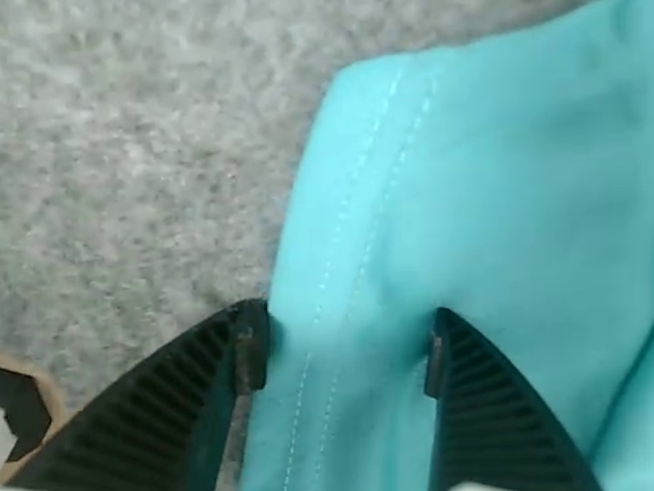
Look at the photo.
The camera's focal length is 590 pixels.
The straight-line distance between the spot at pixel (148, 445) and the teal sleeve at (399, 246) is 5.3 centimetres.
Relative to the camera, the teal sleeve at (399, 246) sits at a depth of 10.8 centimetres.
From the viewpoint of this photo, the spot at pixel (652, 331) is 11.6 centimetres away.
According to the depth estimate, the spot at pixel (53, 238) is 10.8 centimetres from the camera.
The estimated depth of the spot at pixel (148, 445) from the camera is 8.8 centimetres.
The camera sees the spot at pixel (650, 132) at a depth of 10.0 centimetres.
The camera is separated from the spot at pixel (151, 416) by 9.3 centimetres.
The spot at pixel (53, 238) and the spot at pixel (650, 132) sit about 10.6 centimetres from each other.
